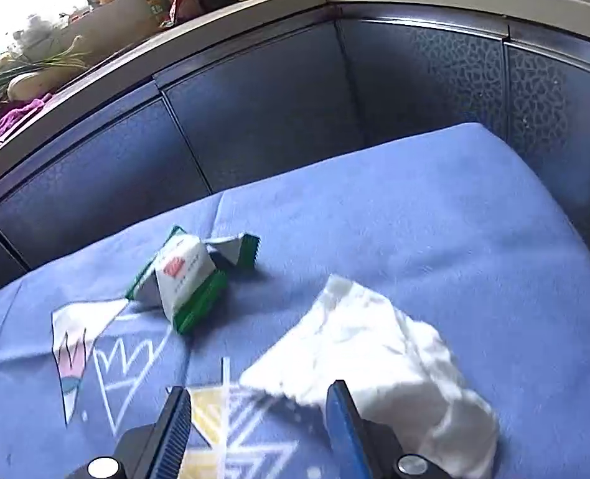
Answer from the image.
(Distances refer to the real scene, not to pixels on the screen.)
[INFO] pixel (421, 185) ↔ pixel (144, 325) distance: 212 mm
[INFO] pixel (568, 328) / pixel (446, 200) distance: 113 mm
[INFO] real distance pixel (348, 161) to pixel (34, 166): 540 mm
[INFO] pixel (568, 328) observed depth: 150 mm
